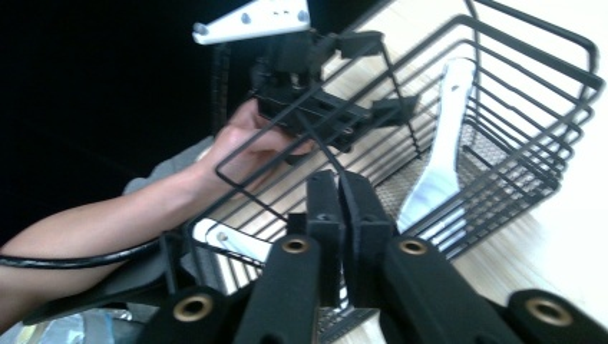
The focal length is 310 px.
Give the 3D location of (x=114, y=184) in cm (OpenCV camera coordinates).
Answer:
(-80.4, 5.3, 131.5)

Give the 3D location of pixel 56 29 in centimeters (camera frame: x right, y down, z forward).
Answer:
(-64.0, -37.0, 80.2)

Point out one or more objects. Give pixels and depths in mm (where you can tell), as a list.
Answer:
- spatula [440, 162]: 198 mm
- basket [502, 108]

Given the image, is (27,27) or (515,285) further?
(27,27)

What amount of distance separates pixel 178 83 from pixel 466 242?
1.049 m

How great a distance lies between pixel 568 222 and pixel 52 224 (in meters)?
0.447

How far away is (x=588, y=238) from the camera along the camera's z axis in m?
0.204

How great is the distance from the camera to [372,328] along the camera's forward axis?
0.775 feet

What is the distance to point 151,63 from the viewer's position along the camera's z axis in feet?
3.146

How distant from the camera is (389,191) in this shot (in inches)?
11.08

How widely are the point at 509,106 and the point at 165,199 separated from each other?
11.31 inches

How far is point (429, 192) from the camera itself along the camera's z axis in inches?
8.19

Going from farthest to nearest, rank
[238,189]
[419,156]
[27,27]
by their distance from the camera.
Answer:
[27,27], [419,156], [238,189]

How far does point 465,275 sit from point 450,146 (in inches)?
3.94

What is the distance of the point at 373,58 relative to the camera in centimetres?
36.7

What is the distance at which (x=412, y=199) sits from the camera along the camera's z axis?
21.4 centimetres

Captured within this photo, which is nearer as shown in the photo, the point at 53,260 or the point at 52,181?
the point at 53,260

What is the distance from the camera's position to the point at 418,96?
0.234m
